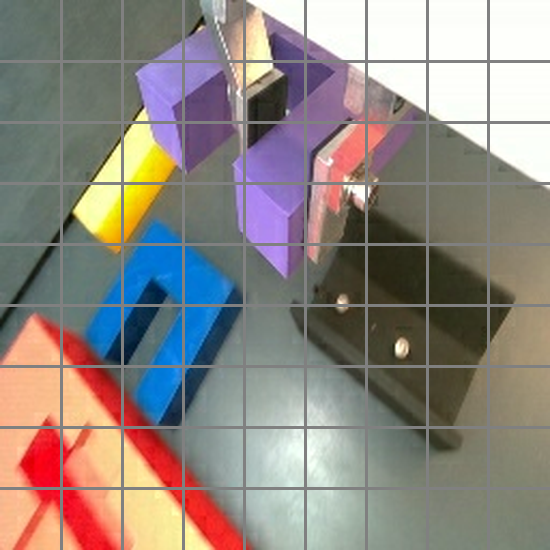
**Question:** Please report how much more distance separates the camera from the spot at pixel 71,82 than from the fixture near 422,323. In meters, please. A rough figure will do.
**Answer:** 0.11

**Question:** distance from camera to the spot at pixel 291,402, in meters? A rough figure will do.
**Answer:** 0.26

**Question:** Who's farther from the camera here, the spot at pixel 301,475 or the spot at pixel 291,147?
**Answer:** spot at pixel 301,475

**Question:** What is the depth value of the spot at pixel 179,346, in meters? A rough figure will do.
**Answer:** 0.27

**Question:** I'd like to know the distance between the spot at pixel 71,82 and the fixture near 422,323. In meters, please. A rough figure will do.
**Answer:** 0.39

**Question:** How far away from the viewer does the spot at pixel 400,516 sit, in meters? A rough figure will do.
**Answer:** 0.23

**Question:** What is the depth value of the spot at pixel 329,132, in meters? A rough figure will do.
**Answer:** 0.15

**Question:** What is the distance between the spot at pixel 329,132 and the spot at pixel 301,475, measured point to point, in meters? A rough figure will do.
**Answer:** 0.19

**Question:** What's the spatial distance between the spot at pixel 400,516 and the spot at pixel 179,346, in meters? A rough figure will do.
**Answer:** 0.18

